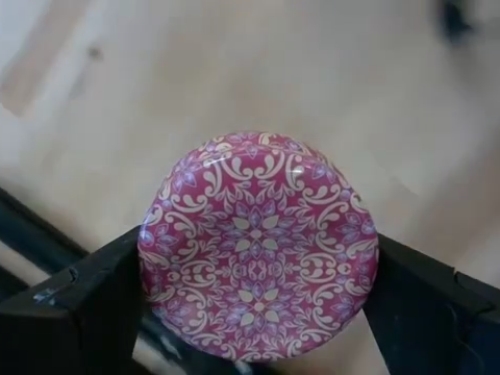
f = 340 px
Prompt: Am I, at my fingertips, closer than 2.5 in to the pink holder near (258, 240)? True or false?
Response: True.

